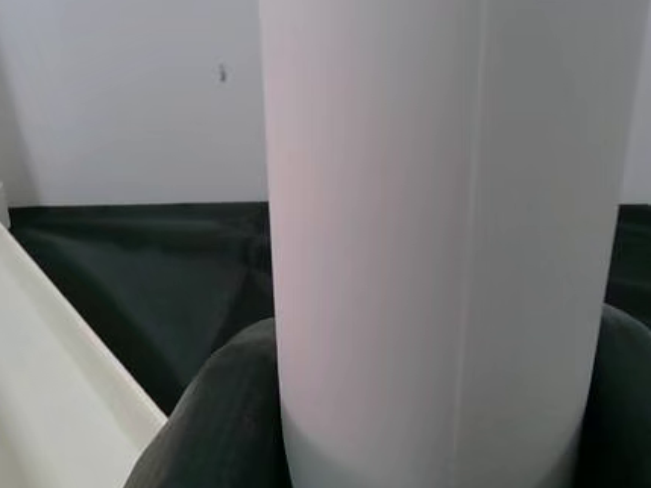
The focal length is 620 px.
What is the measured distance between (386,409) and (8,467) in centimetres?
21.0

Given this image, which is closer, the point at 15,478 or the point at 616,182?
the point at 616,182

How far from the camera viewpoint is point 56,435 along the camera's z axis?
0.764ft

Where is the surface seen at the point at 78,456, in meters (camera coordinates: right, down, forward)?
(-0.088, 0.076, 0.220)

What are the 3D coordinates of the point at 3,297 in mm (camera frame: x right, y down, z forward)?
(-169, 29, 331)

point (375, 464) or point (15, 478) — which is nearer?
point (375, 464)

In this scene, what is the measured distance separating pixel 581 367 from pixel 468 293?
17 mm

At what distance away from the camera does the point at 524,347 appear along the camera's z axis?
0.055 meters

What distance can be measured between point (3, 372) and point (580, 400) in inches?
10.81

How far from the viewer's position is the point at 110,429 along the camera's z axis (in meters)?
0.229

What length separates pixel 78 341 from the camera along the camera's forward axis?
0.936ft

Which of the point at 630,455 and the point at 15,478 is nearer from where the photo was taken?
the point at 630,455

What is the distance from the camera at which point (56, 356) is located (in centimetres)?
28.1

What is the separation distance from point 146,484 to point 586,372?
45 millimetres

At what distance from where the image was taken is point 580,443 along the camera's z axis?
0.064 meters

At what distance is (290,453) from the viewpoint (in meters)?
0.065

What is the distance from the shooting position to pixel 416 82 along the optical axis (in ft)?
0.172

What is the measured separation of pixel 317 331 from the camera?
5.8 cm

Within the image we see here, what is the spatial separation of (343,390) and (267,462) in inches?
0.49

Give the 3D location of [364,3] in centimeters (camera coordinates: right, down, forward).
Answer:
(0.3, -2.0, 5.3)
